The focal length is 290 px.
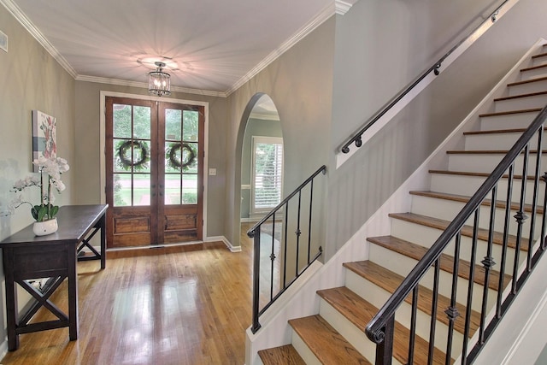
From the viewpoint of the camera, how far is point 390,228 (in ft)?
8.09

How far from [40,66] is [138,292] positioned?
254 centimetres

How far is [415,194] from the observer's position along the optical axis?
2496 millimetres

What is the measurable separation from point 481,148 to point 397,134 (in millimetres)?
861

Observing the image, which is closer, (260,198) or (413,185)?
(413,185)

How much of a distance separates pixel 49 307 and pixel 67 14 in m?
2.40

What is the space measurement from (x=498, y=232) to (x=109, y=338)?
302cm

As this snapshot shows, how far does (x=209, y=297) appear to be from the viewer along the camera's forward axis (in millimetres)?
3162

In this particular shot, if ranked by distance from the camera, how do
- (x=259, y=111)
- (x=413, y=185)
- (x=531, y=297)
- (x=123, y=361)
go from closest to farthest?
(x=531, y=297)
(x=123, y=361)
(x=413, y=185)
(x=259, y=111)

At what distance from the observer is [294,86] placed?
2738 mm

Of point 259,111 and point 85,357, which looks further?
point 259,111

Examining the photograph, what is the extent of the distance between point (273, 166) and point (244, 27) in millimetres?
4762

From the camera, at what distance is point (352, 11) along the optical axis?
7.20 feet

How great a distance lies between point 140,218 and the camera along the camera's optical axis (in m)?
4.70

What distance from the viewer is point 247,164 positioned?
7.02 meters

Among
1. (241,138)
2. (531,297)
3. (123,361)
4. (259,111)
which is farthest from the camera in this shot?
(259,111)

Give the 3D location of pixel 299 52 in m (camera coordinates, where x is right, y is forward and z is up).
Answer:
(0.23, 2.65, 1.17)

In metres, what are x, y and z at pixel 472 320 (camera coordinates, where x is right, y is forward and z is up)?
(1.04, 1.54, -0.72)

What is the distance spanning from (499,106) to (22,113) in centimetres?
434

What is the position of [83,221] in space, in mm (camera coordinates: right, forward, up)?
(-1858, 2875, -384)

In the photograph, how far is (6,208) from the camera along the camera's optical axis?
229 cm

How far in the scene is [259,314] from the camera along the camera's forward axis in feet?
7.09

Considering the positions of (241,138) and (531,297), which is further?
(241,138)
